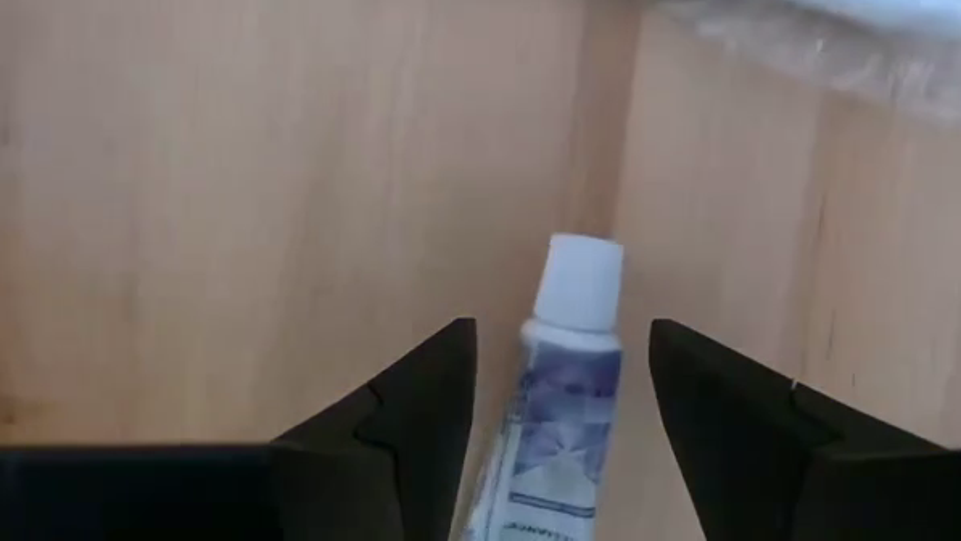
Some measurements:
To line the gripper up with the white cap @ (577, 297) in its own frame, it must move 0.01 m up.
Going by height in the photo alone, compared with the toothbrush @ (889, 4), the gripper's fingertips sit lower.
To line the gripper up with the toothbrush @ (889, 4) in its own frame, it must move 0.07 m up.
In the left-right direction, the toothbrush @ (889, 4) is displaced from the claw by 0.07 m right.
